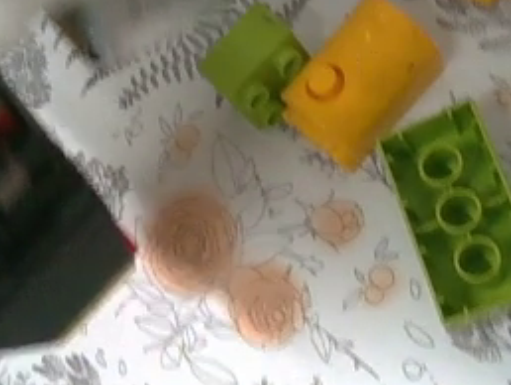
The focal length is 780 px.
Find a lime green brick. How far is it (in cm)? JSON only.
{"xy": [252, 64], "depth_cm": 26.1}
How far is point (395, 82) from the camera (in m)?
0.249
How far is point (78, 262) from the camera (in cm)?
20.0
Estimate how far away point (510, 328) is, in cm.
23.9
